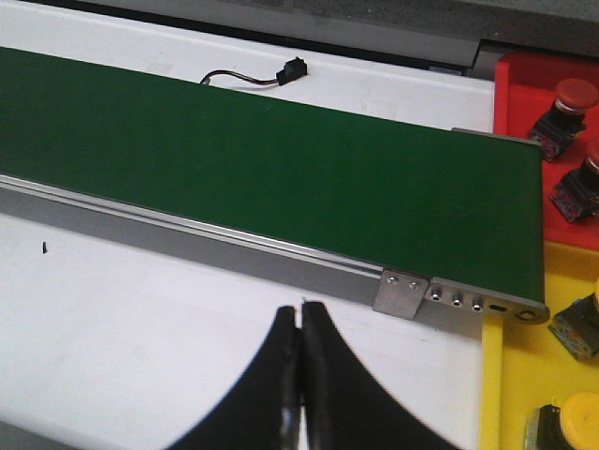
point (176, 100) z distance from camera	0.44 metres
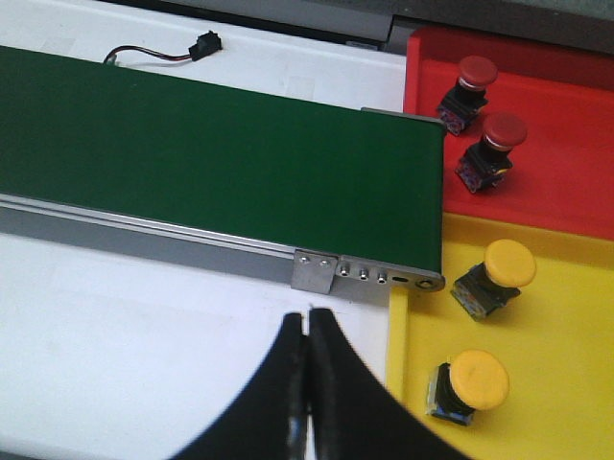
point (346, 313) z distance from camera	0.40 metres
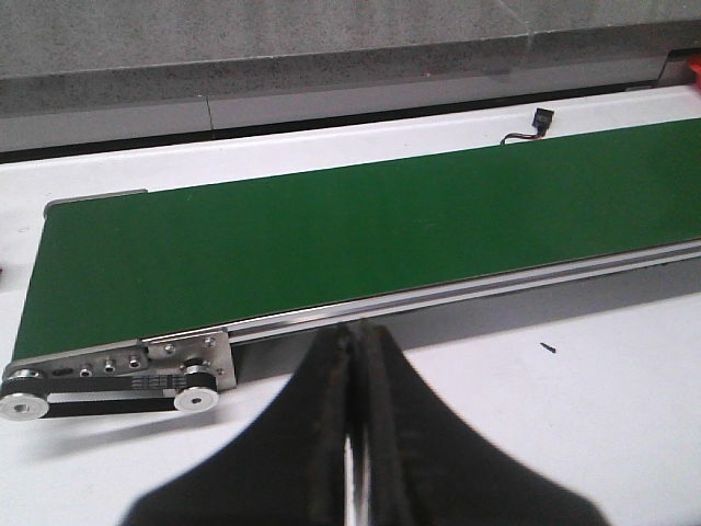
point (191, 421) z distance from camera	0.37 metres
